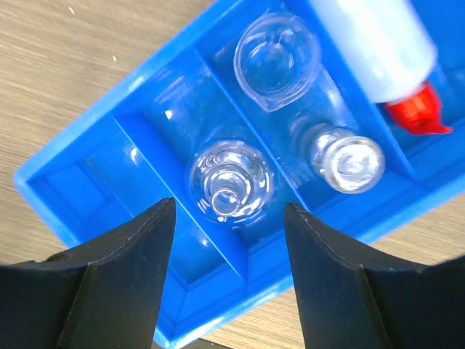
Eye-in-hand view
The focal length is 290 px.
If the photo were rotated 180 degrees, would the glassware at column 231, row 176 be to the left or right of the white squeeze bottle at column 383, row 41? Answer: right
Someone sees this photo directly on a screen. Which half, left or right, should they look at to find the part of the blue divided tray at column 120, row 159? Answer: left
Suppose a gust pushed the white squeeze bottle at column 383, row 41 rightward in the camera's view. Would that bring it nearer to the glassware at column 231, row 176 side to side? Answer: no
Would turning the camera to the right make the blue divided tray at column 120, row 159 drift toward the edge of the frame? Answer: yes
